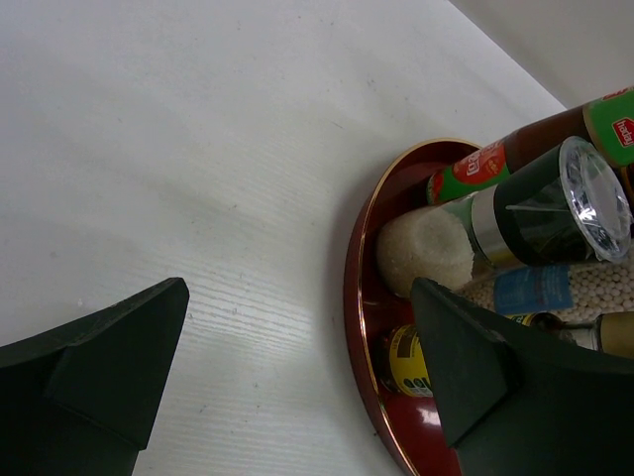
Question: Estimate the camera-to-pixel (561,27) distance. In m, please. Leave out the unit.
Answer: 0.502

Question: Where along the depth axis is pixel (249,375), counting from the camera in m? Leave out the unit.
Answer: 0.205

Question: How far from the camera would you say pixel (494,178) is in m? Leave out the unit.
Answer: 0.247

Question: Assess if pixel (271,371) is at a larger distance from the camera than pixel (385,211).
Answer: No.

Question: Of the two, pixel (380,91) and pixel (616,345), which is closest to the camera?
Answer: pixel (616,345)

